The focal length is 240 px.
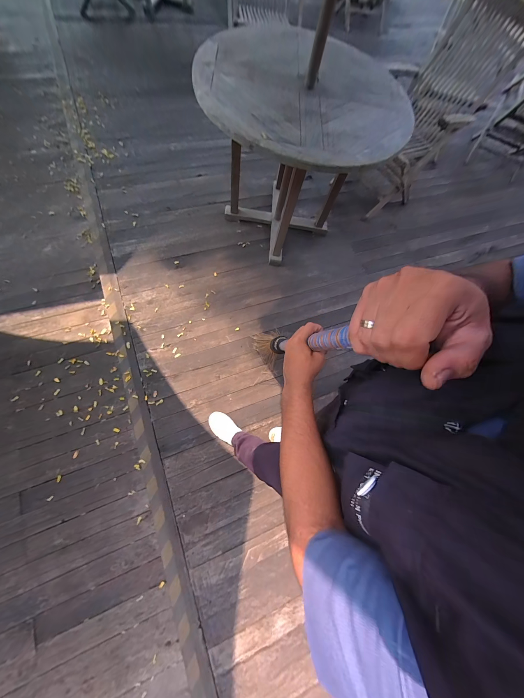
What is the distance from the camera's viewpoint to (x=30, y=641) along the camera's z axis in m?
0.958

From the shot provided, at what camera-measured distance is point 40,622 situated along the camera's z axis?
98.0 cm

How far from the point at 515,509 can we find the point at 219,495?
121.7cm

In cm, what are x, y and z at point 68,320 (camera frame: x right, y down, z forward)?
(-113.1, -16.4, 139.2)

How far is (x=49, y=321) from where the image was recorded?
1378mm

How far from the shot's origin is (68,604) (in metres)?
1.014

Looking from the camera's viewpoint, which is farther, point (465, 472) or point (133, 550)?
point (133, 550)

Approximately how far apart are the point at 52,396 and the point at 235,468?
1.044m

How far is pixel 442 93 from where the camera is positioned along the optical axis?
4.506 feet

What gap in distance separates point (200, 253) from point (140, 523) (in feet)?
5.016

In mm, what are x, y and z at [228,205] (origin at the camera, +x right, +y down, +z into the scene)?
(-226, -982, 1631)

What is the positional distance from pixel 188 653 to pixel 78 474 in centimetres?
87.5

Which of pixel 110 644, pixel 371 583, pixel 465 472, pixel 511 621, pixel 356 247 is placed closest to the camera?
pixel 511 621

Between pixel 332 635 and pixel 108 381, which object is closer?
pixel 332 635

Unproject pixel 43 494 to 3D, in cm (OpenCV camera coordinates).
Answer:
(-102.7, 68.5, 112.2)

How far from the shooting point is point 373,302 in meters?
0.208

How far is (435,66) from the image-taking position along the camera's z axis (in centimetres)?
136.1

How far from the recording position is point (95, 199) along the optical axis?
5.224ft

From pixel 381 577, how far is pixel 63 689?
1588 mm

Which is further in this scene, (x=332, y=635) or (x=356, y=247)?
(x=356, y=247)

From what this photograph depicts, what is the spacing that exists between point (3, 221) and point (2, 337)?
822 millimetres

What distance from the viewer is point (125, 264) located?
144.3cm

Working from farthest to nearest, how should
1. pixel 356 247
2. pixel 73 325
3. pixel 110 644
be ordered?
pixel 356 247 → pixel 73 325 → pixel 110 644
